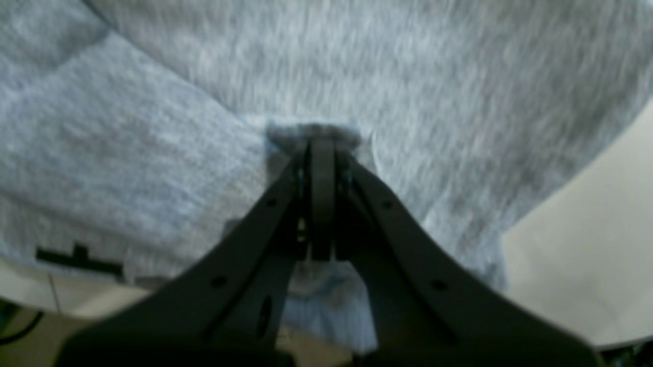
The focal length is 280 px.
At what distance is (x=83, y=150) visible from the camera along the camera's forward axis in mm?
116

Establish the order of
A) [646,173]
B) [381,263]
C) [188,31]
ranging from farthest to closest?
1. [646,173]
2. [188,31]
3. [381,263]

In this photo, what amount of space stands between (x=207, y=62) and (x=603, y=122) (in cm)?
16.4

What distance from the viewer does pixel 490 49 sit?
10.7 centimetres

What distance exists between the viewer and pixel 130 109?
112 millimetres

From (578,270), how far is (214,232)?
0.20 metres

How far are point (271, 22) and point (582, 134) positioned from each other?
0.448 feet

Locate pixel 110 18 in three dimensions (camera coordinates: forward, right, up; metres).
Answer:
(0.100, -0.079, 0.060)

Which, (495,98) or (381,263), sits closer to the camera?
(381,263)

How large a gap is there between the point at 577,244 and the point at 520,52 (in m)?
0.11

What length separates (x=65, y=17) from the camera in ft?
0.32

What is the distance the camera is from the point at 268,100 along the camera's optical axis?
0.12m

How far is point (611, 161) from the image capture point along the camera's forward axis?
0.13 metres

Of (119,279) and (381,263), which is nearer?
(381,263)

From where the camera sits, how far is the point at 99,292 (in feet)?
0.47

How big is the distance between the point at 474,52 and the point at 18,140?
7.36 inches

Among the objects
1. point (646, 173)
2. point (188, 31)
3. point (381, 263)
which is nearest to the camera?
point (381, 263)

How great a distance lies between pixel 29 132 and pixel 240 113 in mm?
86

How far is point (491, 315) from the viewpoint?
0.05 metres

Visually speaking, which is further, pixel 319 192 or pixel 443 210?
pixel 443 210

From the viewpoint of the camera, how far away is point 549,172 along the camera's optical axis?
126mm

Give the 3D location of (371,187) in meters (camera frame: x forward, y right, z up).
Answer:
(0.088, 0.014, -0.001)

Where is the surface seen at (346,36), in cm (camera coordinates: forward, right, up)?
(10.6, 0.7, 5.6)
